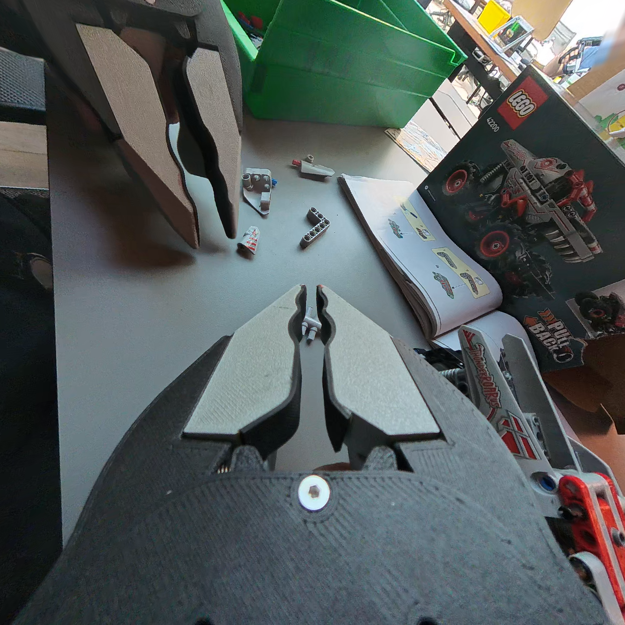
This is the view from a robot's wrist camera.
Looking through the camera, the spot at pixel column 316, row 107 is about 0.296 m away.
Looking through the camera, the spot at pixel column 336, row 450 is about 0.159 m away.
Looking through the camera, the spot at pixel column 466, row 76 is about 3.183 m away.
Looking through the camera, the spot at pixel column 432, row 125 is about 0.478 m away.
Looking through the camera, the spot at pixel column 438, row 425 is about 0.066 m away.
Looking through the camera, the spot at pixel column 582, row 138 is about 0.217 m away.
